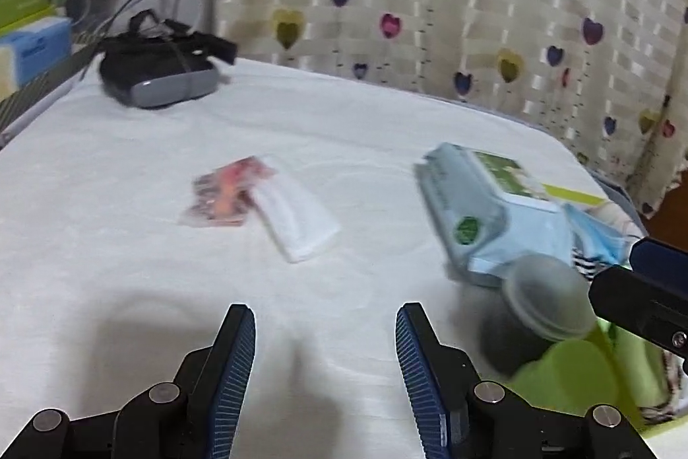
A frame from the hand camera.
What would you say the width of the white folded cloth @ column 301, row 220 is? 1.7 inches
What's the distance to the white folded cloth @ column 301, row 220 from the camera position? 11.6 inches
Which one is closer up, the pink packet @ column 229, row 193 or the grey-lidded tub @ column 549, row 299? the grey-lidded tub
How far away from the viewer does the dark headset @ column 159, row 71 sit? 16.0 inches
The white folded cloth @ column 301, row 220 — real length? 2.8 inches
